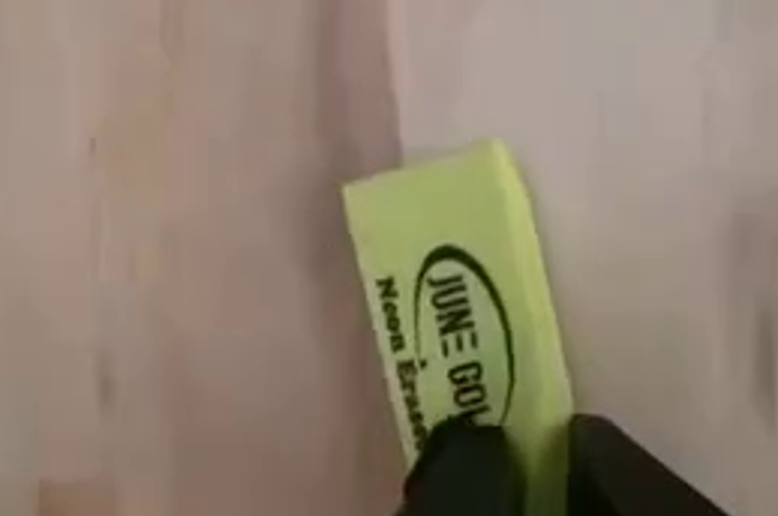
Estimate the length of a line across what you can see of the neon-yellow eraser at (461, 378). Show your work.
True size ≈ 2.0 cm
Opposite edges: (389, 397), (563, 353)
Size in the image = √((563 − 389)² + (397 − 353)²) = 179 px
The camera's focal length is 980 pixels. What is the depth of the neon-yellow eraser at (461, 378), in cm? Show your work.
Distance = focal length × true size / size in the image = 980 × 2.0 / 179 = 10.9 cm
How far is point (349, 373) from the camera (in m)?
0.122
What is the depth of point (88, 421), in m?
0.131
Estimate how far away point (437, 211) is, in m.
0.110
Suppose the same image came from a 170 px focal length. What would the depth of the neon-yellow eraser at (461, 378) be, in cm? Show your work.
Distance = focal length × true size / size in the image = 170 × 2.0 / 179 = 1.9 cm
